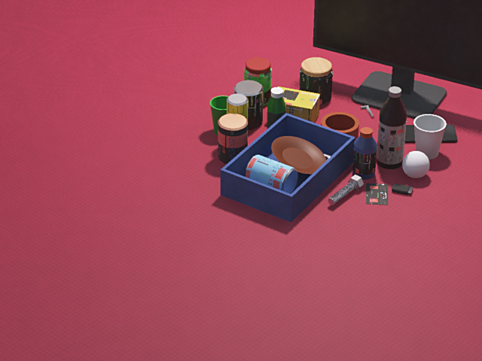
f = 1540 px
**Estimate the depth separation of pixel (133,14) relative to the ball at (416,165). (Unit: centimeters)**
roughly 70 centimeters

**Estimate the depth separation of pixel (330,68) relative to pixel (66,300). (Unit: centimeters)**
roughly 62 centimeters

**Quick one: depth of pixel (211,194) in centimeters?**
roughly 372 centimeters

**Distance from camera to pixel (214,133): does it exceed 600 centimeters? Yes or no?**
no

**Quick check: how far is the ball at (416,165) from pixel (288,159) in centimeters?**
roughly 31 centimeters

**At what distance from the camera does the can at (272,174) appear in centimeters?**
roughly 368 centimeters

